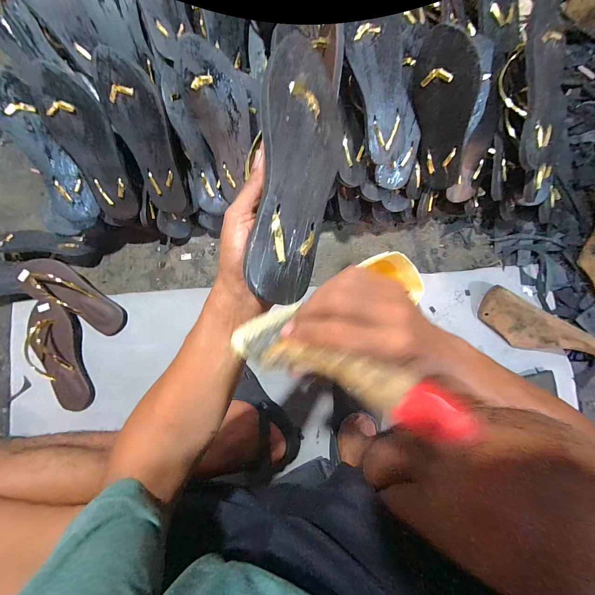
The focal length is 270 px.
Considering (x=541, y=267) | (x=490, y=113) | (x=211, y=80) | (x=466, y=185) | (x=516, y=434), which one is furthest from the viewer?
(x=541, y=267)

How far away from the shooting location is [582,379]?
1.844 feet

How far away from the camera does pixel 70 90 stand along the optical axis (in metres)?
0.43

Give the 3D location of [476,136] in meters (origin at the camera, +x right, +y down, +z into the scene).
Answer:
(0.319, -0.288, 0.485)

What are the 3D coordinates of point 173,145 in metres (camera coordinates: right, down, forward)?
(-0.224, -0.273, 0.489)

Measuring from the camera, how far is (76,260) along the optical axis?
0.62 metres

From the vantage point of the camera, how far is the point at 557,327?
1.697 ft

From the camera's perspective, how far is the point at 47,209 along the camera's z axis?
0.60m

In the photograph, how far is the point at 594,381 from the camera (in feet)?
1.85

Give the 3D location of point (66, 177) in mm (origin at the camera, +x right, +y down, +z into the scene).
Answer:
(-428, -223, 502)

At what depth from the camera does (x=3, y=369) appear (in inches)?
23.54

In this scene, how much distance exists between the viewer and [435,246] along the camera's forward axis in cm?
62.0

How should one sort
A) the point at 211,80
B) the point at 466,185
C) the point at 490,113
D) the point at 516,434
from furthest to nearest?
1. the point at 466,185
2. the point at 490,113
3. the point at 211,80
4. the point at 516,434

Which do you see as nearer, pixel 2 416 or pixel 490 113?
pixel 490 113

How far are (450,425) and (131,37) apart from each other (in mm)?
772

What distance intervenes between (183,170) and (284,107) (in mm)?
351

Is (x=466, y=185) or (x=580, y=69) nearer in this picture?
(x=466, y=185)

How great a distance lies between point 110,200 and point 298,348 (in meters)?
0.55

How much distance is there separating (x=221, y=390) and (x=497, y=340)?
0.61m

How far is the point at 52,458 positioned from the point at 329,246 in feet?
1.84

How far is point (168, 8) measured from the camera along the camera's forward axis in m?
0.46

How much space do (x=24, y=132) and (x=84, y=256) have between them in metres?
0.25

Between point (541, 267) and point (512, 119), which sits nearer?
point (512, 119)
